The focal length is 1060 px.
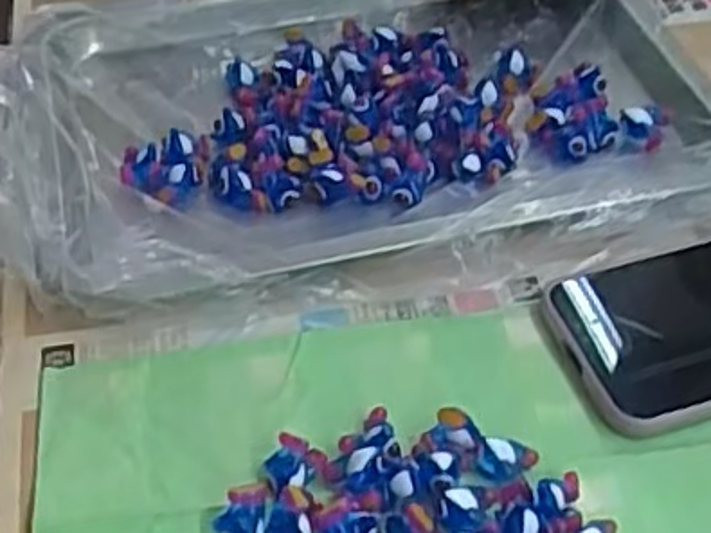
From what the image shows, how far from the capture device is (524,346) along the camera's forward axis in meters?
0.41

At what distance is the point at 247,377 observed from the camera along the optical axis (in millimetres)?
399

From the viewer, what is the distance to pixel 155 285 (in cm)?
40.8

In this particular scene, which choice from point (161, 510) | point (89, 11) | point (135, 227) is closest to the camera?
point (161, 510)

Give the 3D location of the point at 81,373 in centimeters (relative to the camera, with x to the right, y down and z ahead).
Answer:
(-10.5, 4.1, 40.3)

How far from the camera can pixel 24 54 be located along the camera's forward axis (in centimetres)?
52.7

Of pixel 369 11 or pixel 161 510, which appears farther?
pixel 369 11

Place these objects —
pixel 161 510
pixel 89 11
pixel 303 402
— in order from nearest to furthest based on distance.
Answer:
1. pixel 161 510
2. pixel 303 402
3. pixel 89 11

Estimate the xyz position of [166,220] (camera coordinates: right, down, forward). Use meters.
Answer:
(-0.082, -0.020, 0.457)

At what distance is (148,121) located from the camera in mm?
519

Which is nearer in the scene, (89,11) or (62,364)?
(62,364)

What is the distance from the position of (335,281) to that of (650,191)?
0.14m

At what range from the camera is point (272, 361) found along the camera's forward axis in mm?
405

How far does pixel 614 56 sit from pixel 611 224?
0.429 ft

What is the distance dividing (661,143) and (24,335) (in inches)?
11.63

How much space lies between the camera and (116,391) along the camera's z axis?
0.40 m

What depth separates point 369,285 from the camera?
1.403 feet

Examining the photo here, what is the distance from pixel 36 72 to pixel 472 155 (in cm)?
21.2

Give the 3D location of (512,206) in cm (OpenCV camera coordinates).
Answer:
(6.4, -2.5, 43.9)

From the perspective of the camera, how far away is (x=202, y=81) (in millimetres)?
537

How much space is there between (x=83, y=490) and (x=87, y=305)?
7.8 cm

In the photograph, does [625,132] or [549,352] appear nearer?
[549,352]
